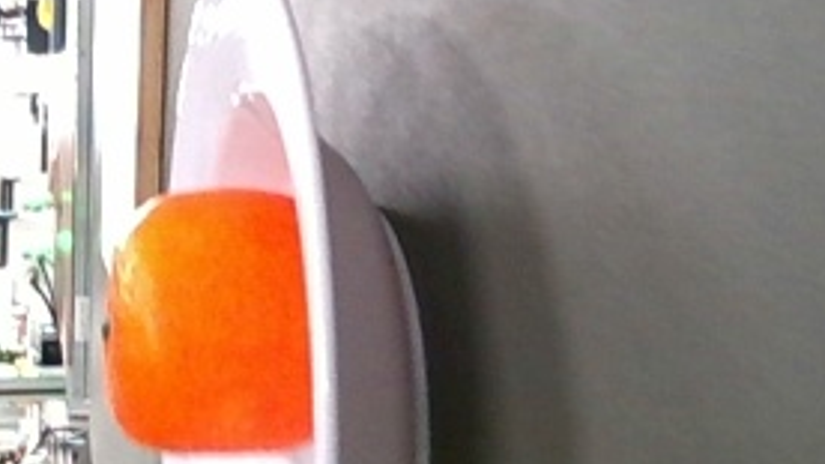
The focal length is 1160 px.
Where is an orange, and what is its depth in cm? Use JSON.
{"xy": [207, 357], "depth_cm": 24.6}
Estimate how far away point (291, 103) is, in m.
0.202
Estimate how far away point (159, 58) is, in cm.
69.4
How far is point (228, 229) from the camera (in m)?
0.251
